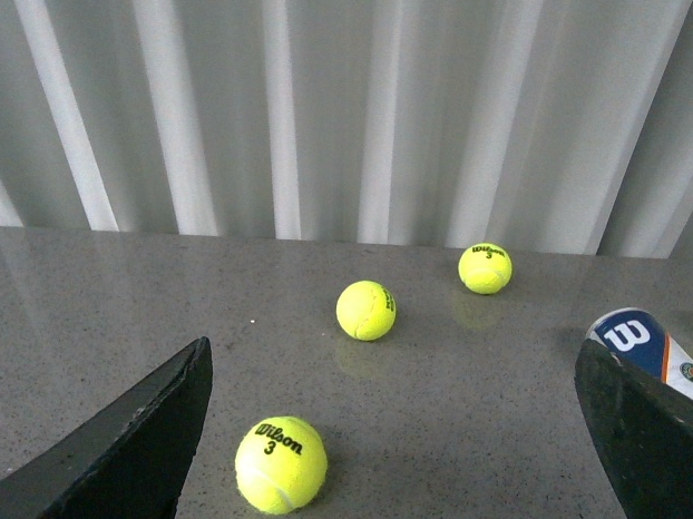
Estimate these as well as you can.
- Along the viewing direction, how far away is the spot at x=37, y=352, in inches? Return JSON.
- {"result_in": 18.4}
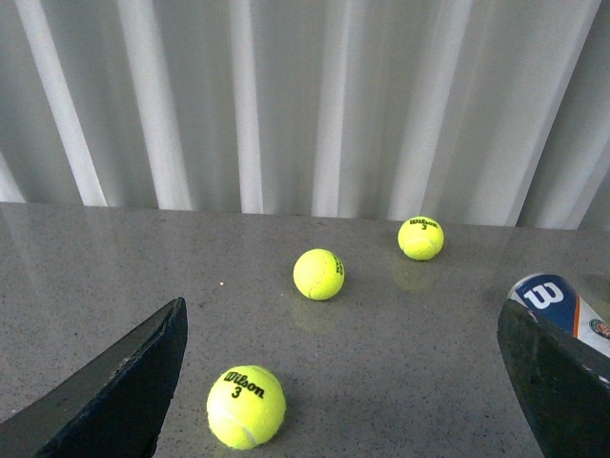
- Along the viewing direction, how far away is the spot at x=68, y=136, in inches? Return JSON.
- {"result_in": 24.9}
